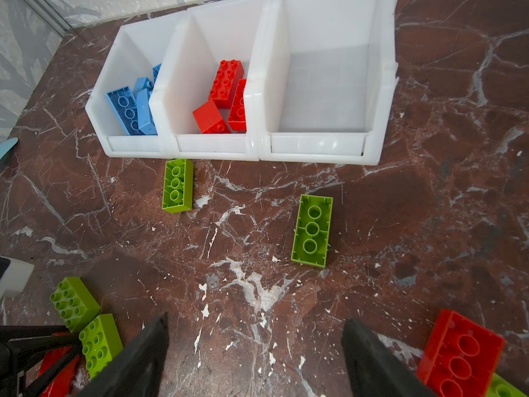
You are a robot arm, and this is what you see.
(1) To make the green brick at (316, 205)'s bounding box enclose the green lego at (179, 168) as well, do you extend it on the left or right side?
Solution: Left.
(2) Nudging the green lego at (179, 168) so it sits further from the image's vertical centre line means moving it which way, left or right?
Solution: Left.
(3) After applying np.flipud to the image, which would appear lower, the green lego at (179, 168) or the red lego at (462, 354)?
Solution: The green lego.
(4) Is `depth(the red lego at (462, 354)) - depth(the green lego at (179, 168))` positive or negative?
Solution: Negative.
(5) Would the lens need a shorter focus distance for the red lego at (462, 354) than for the green lego at (179, 168)?
Solution: Yes.
(6) Suppose a gust pushed the green brick at (316, 205) rightward in the camera's view. Would that bring it nearer to the red lego at (462, 354) side to side?
Solution: Yes.
